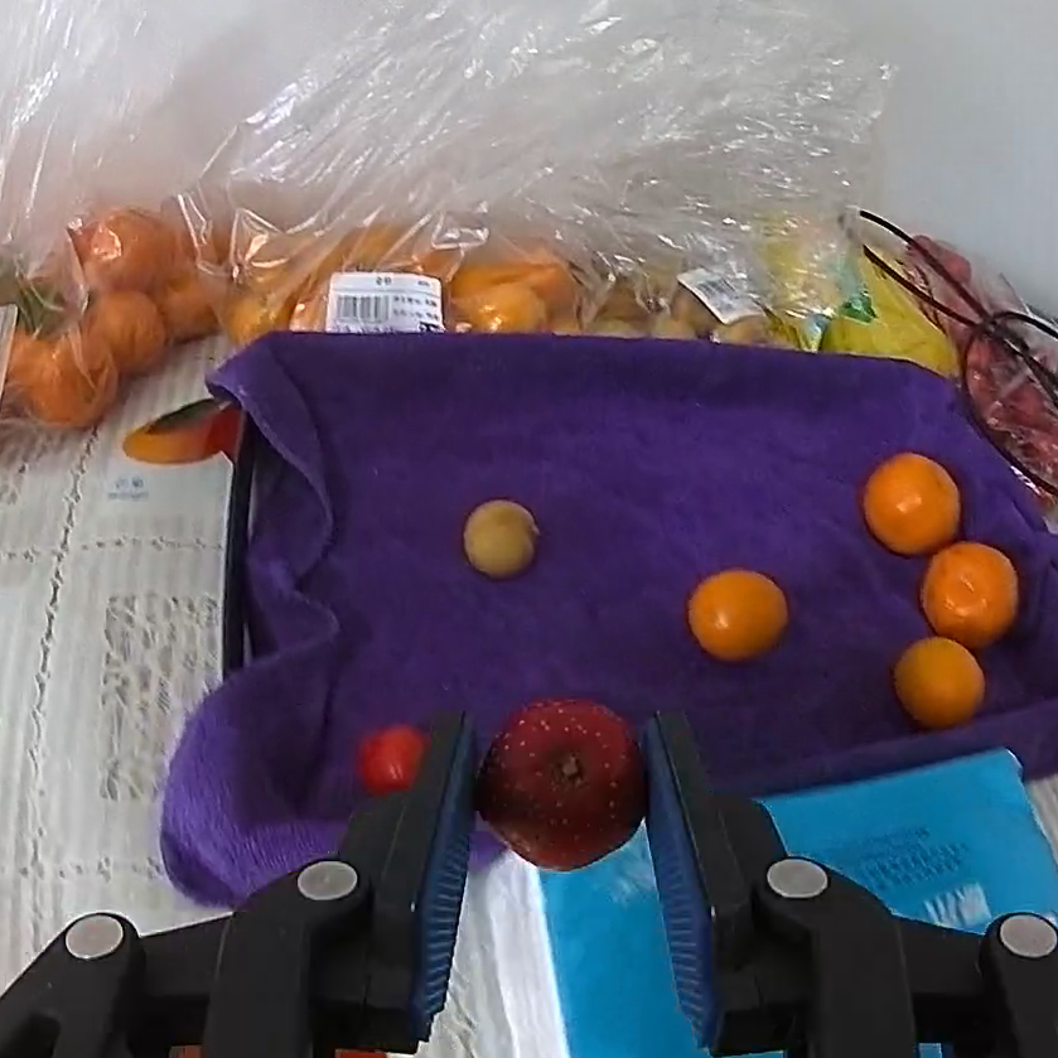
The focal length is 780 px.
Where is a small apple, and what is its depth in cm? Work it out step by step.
Pixel: (559, 791)
Edge pixels: (498, 736), (634, 830)
Size in the image = √((634 − 498)² + (830 − 736)²) = 165 px
Physical size ≈ 2.4 cm
Distance = focal length × physical size / size in the image = 780 × 2.4 / 165 = 11.3 cm
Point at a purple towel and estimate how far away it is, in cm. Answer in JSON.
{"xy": [665, 465], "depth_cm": 33.3}
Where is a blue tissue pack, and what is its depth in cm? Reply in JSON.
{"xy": [951, 848], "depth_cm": 17.5}
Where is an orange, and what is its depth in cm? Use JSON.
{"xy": [972, 585], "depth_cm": 28.0}
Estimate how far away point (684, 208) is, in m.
0.34
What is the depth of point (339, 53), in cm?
25.0
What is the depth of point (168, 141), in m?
0.28
